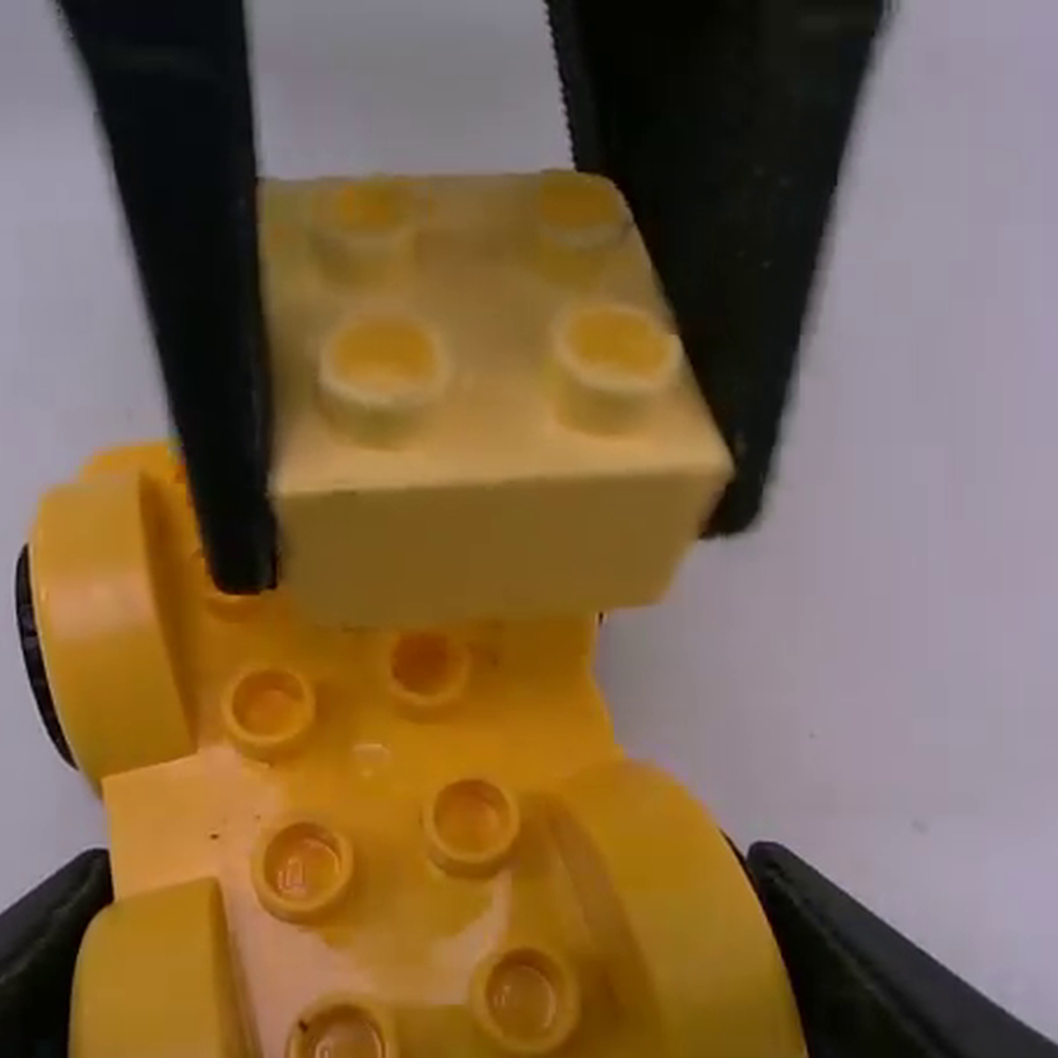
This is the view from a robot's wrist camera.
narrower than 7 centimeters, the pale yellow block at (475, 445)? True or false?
True.

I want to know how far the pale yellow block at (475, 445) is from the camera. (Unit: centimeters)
6.3

